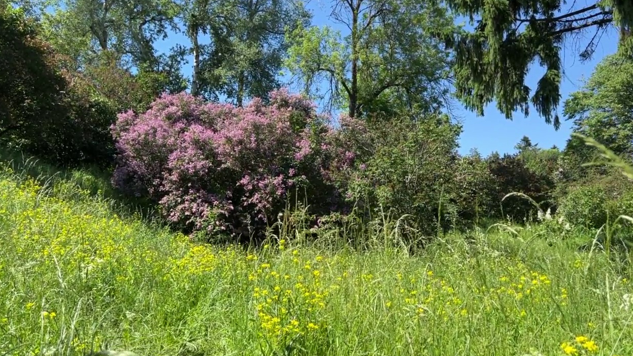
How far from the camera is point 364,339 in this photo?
2276 mm

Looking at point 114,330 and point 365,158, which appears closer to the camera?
point 114,330

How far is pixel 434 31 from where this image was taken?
911 centimetres

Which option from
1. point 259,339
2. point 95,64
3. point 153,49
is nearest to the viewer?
point 259,339

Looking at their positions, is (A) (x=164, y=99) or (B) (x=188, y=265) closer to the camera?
(B) (x=188, y=265)

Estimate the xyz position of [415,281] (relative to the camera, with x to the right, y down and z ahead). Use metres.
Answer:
(0.73, 0.76, 3.12)

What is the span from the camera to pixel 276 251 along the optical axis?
449cm

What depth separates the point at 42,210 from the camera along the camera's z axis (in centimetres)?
447

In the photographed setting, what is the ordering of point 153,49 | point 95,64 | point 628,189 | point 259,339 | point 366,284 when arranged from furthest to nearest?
point 153,49 > point 95,64 > point 628,189 > point 366,284 > point 259,339

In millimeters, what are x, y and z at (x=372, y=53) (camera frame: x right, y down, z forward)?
(2020, -4465, 15162)

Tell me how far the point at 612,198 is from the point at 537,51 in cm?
466

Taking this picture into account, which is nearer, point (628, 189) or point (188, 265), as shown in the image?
point (188, 265)

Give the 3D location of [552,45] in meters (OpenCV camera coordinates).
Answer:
(4.63, -2.59, 8.26)

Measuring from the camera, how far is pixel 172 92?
18.2 metres

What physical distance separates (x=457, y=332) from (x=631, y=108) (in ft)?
93.1

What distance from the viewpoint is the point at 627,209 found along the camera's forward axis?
9.46 meters

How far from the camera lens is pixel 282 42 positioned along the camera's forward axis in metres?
19.9

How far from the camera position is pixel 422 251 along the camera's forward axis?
4.20 m

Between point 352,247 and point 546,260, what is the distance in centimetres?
150

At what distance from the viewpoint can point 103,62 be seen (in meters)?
15.8

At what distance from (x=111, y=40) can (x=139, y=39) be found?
4.92ft

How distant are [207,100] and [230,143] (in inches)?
429

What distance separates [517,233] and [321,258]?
1.63m
